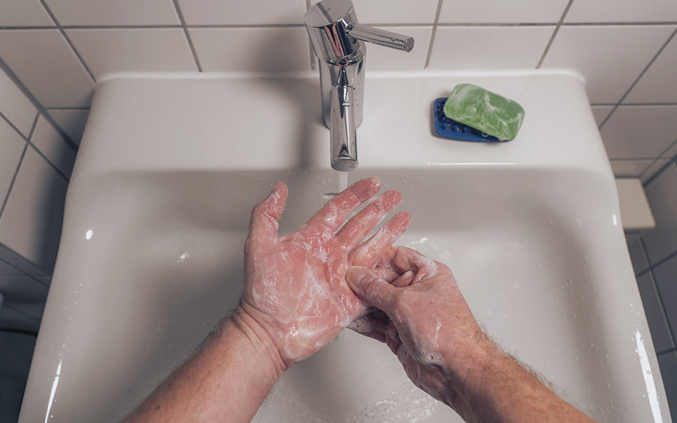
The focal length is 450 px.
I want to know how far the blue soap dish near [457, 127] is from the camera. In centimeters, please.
51.2 cm

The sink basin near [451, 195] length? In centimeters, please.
63.6 cm

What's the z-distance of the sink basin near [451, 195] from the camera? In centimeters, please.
53.7 cm

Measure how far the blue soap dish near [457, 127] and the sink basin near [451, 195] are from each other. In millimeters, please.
80 mm

